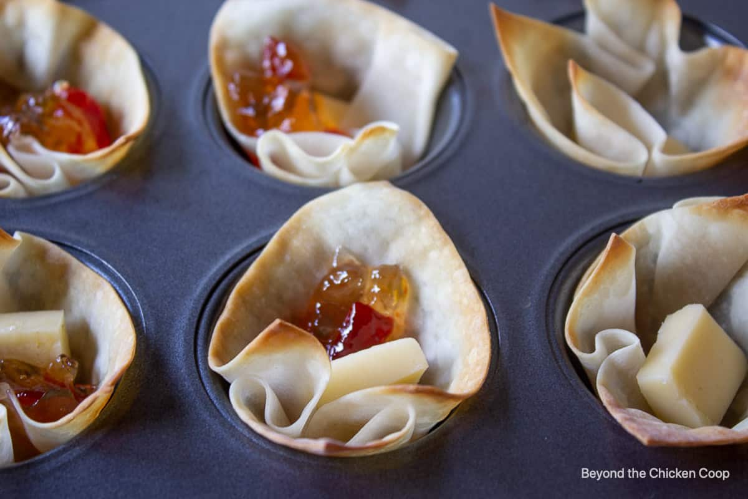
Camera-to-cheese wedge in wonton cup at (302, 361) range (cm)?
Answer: 19.2 cm
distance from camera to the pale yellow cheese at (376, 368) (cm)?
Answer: 19.7 cm
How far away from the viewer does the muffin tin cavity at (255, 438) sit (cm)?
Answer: 19.3 cm
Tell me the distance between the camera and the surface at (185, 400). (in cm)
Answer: 19.9 cm
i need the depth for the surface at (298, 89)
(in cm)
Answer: 24.8 cm
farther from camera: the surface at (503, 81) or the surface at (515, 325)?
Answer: The surface at (503, 81)
